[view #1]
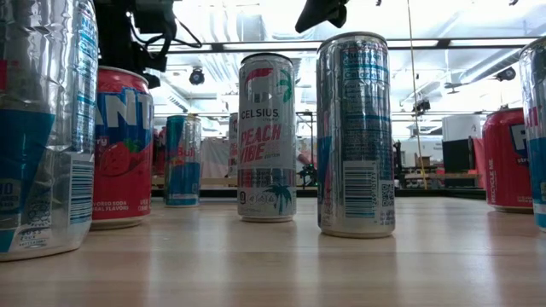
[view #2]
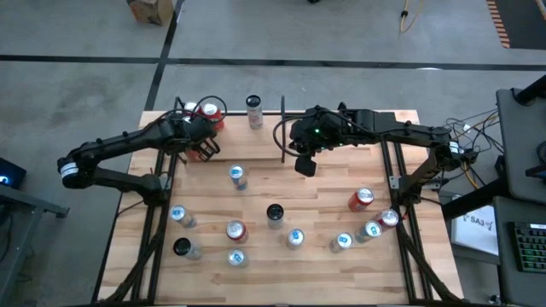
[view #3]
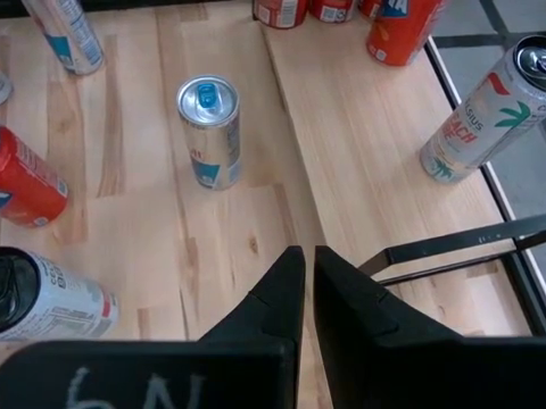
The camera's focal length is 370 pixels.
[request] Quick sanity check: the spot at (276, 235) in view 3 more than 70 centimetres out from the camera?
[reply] No.
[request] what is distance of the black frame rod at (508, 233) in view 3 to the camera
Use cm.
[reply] 23.5 centimetres.
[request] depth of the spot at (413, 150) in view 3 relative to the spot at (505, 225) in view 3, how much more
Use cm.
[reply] 17.3 centimetres.
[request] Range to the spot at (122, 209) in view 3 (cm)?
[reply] 40.7 centimetres.
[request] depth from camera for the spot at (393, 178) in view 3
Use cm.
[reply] 39.4 centimetres.
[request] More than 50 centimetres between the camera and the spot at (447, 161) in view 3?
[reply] No.
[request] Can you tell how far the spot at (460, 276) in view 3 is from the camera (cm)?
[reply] 40.6 centimetres.
